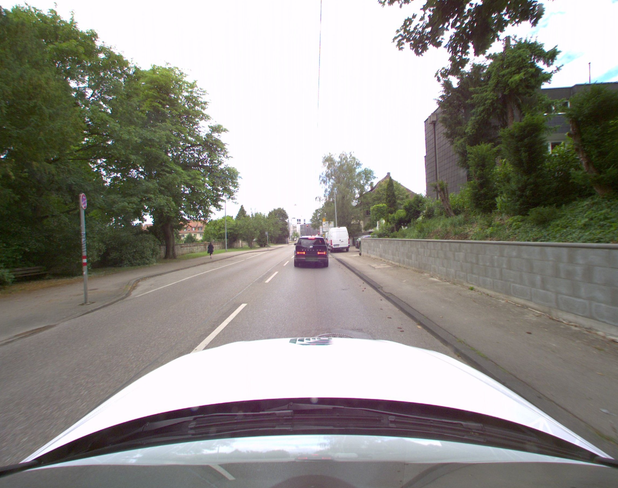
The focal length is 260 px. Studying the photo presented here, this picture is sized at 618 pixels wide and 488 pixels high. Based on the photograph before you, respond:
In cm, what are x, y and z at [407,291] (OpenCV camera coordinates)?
(252, 120, 676)

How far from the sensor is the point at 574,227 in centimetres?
611

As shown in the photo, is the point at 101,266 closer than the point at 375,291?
No

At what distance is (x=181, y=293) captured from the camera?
8.09 m

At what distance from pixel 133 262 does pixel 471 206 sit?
66.5ft

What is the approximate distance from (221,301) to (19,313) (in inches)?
192

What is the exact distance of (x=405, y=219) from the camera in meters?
17.5

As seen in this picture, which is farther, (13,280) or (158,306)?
(13,280)

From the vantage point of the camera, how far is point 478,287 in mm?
6411

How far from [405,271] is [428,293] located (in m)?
3.75

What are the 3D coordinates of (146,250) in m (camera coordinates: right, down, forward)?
(-11.82, 0.47, 18.99)

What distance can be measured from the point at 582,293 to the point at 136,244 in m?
22.1

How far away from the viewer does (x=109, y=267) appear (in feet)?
59.0

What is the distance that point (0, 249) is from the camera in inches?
431

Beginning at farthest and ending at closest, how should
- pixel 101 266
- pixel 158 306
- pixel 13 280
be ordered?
pixel 101 266, pixel 13 280, pixel 158 306

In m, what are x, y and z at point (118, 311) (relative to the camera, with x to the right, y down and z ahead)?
(-4.59, 1.59, 6.33)

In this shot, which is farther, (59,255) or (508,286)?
(59,255)

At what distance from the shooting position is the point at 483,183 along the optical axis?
10.1m

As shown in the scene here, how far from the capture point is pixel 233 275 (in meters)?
11.5

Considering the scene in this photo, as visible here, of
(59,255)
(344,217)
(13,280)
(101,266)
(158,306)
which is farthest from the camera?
(344,217)

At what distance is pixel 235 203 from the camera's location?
84.9 ft

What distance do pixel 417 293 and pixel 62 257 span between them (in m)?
16.1

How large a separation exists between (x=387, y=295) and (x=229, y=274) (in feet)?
25.9
